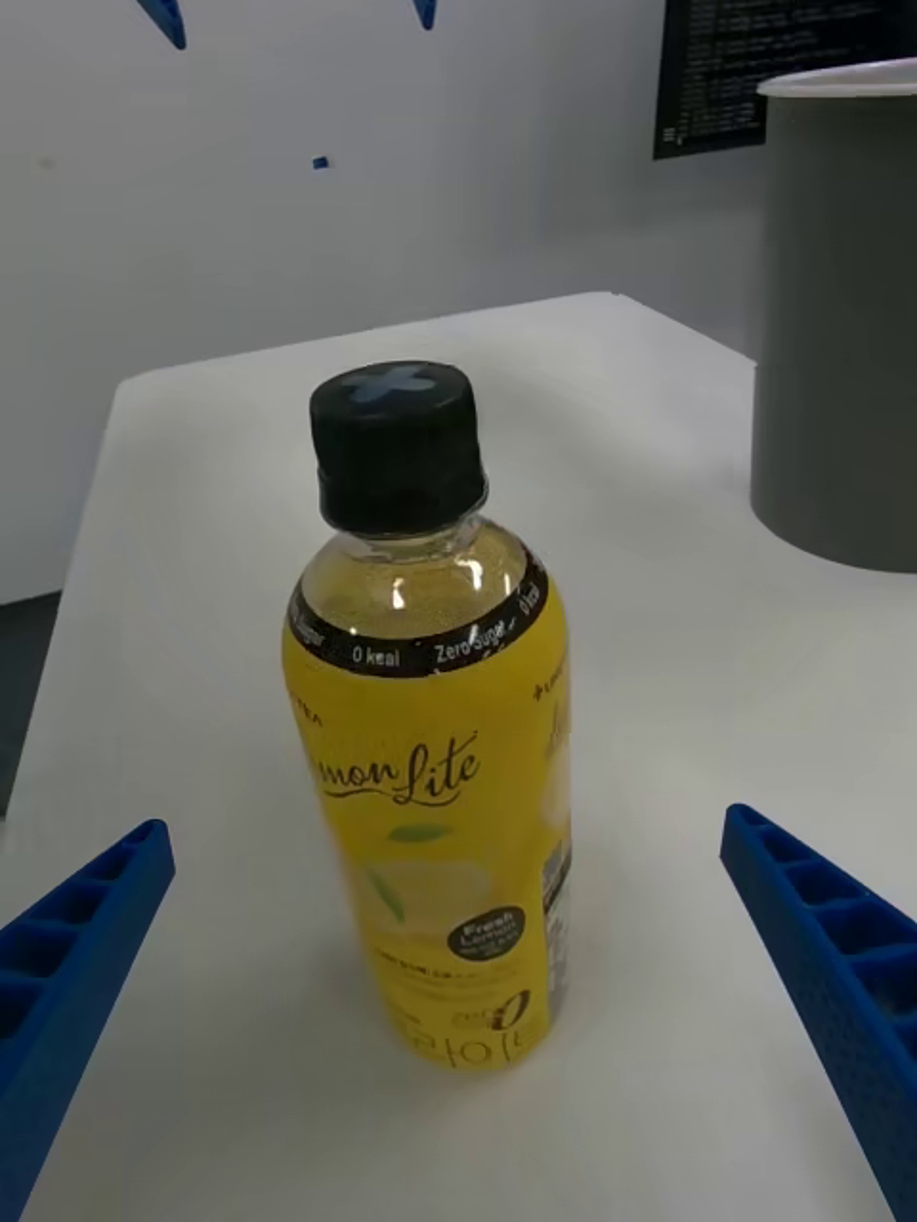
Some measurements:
Looking through the camera, the bottle at (428, 764) is about 145 millimeters away.
The breadth of the bottle at (428, 764) is about 59 millimeters.
